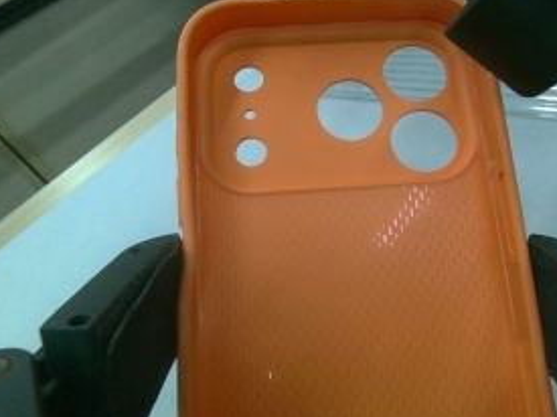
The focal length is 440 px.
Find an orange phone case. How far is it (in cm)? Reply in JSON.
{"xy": [361, 363], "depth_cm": 8.8}
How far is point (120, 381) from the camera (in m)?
0.066
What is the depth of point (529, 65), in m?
0.087
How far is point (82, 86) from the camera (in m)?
1.361
